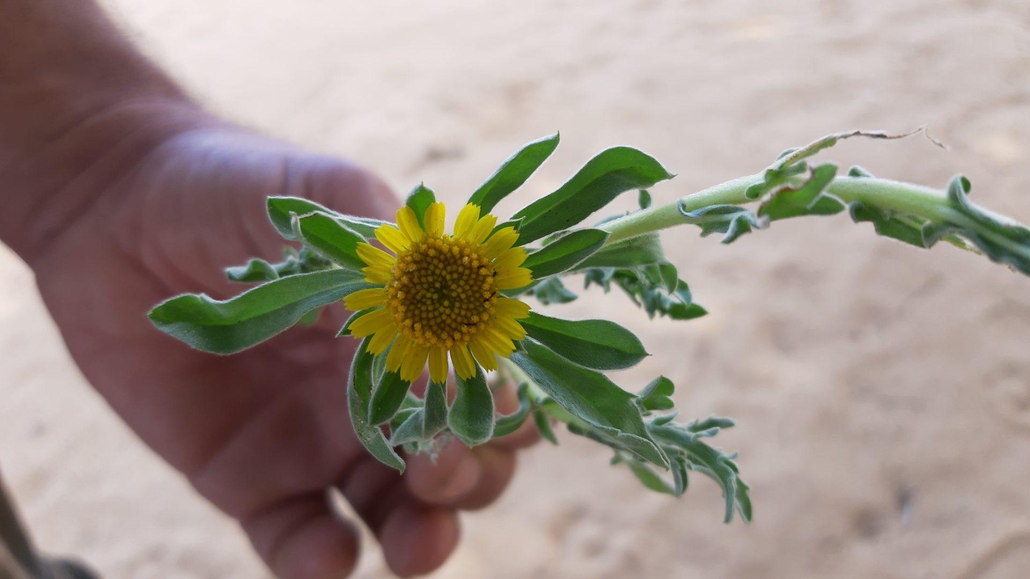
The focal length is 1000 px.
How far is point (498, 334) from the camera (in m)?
0.18
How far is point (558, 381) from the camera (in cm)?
17.7
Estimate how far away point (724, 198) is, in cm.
16.4
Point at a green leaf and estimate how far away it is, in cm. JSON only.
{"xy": [252, 310], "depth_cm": 17.4}
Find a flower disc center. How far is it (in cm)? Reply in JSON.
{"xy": [442, 292], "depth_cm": 17.6}
